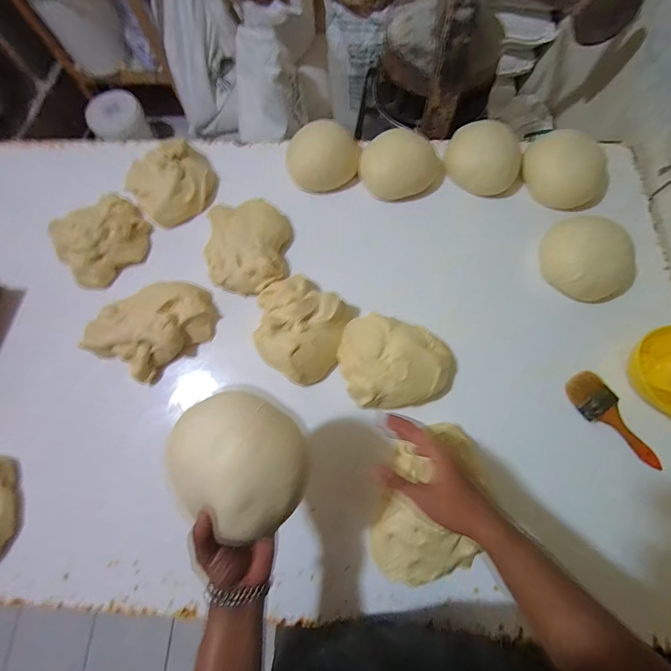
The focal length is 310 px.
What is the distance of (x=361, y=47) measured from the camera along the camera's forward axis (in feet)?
4.172

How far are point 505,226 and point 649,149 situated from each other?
0.407 metres

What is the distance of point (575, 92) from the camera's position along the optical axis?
0.910 metres

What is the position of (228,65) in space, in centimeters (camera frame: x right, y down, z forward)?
(-57.4, -144.3, 166.8)

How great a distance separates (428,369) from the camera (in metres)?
0.549

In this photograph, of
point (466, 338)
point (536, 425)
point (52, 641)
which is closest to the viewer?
point (536, 425)

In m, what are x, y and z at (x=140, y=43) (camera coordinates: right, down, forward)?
(-1.000, -1.499, 1.598)

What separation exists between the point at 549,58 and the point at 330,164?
2.559ft

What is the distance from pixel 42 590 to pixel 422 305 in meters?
0.963

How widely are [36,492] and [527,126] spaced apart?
64.47 inches

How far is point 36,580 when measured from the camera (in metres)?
0.556

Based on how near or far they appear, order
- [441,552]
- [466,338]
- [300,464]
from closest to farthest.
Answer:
[300,464] < [441,552] < [466,338]

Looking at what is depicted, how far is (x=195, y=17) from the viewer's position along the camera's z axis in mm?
1554

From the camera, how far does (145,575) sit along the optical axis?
53.9cm

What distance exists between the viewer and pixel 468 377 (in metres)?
0.787

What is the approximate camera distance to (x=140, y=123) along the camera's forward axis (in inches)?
73.78

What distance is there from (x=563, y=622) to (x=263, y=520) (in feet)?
0.922

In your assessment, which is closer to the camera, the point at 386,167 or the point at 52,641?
the point at 386,167

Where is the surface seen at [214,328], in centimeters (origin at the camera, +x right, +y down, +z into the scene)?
(-25.4, -1.4, 65.4)

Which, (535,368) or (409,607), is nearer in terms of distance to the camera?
(409,607)

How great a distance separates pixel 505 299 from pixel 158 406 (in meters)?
0.793

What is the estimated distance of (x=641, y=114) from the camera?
757 mm
